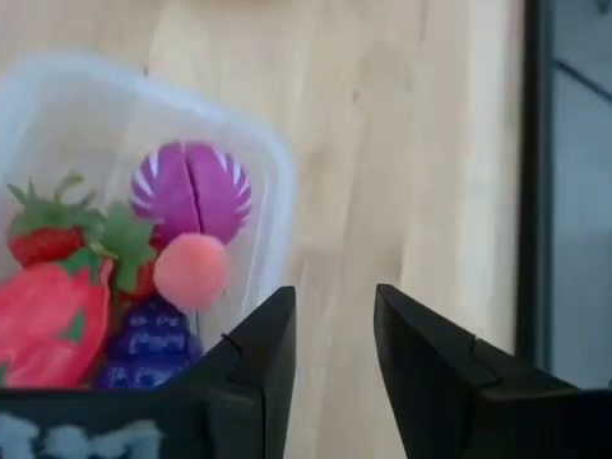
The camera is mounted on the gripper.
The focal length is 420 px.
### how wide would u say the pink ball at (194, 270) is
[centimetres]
3.0 centimetres

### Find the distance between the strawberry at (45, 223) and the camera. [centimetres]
15.9 centimetres

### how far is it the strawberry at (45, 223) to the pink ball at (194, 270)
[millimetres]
60 millimetres

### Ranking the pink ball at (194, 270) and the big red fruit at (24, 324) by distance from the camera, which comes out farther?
the pink ball

